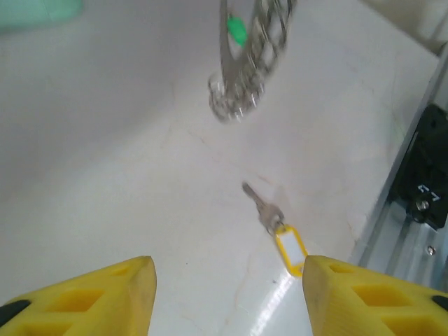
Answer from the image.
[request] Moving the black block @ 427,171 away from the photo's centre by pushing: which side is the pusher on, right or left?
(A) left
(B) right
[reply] (A)
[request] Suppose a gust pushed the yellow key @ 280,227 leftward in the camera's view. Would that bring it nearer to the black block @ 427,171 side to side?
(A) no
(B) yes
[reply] (A)
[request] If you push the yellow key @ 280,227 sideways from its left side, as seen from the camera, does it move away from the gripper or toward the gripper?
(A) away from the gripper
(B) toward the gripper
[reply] (A)
